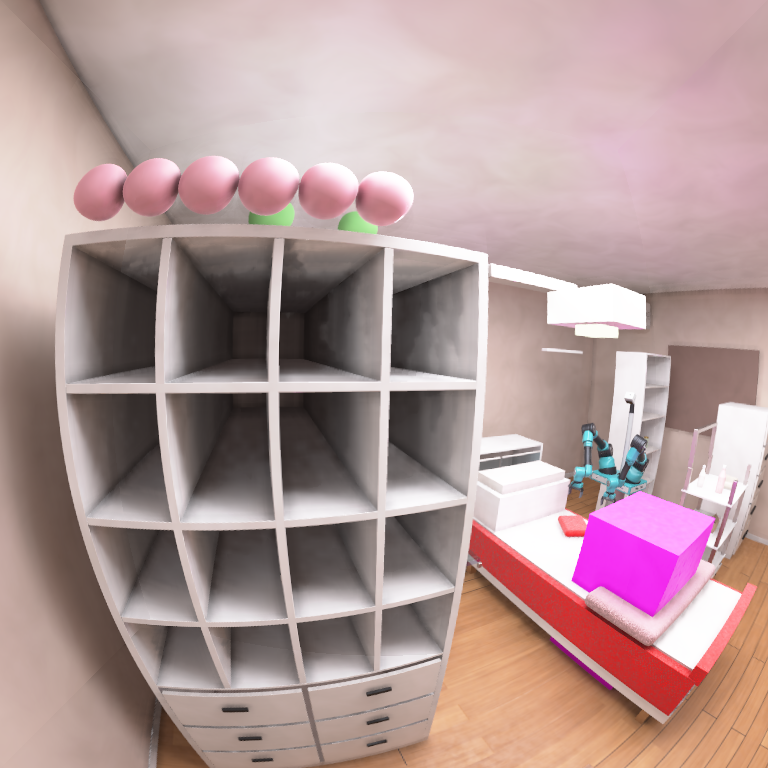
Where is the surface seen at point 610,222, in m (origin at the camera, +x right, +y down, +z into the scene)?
(1.555, -1.109, 1.840)

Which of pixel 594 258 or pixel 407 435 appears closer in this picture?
pixel 407 435

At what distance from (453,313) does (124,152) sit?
170.7 cm

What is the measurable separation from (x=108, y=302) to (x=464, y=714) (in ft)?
7.696

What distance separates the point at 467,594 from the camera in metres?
2.294

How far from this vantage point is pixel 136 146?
3.428 feet

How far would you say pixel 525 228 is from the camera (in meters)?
2.263

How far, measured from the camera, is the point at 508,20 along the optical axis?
531mm

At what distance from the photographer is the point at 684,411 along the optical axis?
313.5 centimetres

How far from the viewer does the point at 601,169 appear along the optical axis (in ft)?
4.083

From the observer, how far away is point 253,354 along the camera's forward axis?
213.1 centimetres

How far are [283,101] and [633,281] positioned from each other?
4.002 m

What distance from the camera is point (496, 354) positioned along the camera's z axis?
3.998 metres

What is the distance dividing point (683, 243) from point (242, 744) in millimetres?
3921

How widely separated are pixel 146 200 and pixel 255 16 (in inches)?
26.70

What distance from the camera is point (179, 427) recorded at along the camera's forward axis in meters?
0.729

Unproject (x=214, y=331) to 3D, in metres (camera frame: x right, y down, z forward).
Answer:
(-0.696, -0.216, 1.294)

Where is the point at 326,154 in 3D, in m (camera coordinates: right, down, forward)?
(-0.280, -1.118, 1.414)

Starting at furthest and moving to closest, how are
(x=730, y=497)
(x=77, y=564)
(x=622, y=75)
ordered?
(x=730, y=497), (x=77, y=564), (x=622, y=75)

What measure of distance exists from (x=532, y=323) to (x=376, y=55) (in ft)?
12.908

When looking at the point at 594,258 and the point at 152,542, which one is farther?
the point at 594,258

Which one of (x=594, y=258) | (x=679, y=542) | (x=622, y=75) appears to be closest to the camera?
(x=622, y=75)

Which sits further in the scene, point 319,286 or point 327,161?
point 327,161
